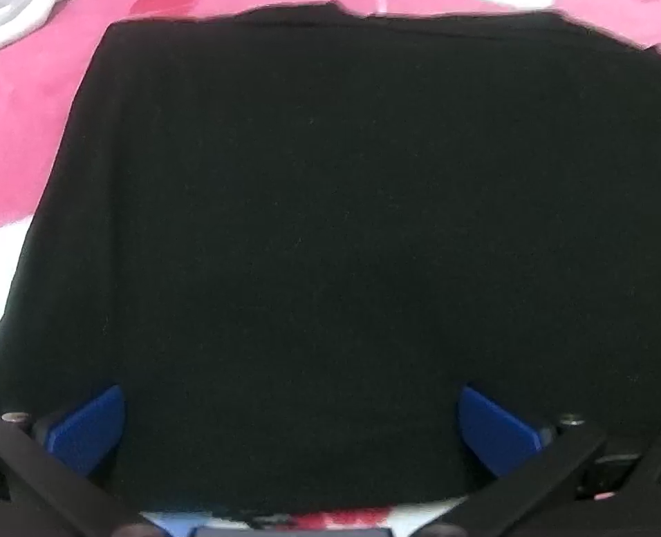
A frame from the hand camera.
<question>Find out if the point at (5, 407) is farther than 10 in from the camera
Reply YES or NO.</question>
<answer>NO</answer>
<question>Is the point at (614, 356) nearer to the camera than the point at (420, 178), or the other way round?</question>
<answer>The point at (614, 356), I think.</answer>
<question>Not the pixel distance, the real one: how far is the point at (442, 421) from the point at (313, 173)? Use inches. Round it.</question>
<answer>Estimated: 4 in.</answer>
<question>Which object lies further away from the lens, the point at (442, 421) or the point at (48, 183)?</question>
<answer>The point at (48, 183) sits farther back.</answer>
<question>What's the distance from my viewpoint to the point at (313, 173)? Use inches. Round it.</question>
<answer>About 8 in.</answer>
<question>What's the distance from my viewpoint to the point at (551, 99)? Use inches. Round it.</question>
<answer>10 in or so.</answer>
